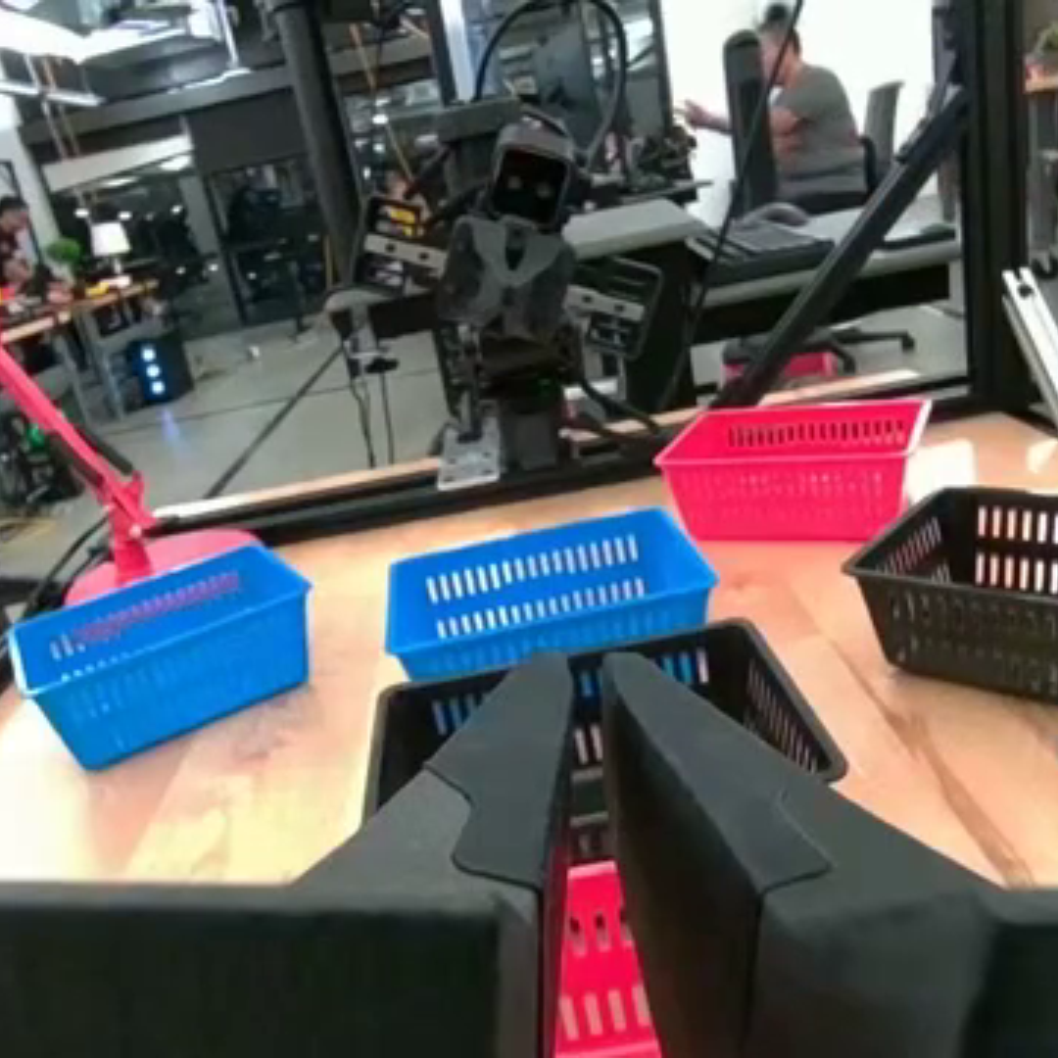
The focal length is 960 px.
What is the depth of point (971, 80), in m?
0.655
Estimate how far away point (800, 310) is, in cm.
71.9
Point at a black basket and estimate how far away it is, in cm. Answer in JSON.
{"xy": [1050, 636], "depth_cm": 36.6}
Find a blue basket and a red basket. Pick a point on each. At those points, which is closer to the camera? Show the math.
Blue basket: pixel (180, 648), depth ≈ 48.8 cm
Red basket: pixel (783, 471), depth ≈ 56.7 cm
Comparison: 48.8 < 56.7
Closer: blue basket
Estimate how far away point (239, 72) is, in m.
4.185
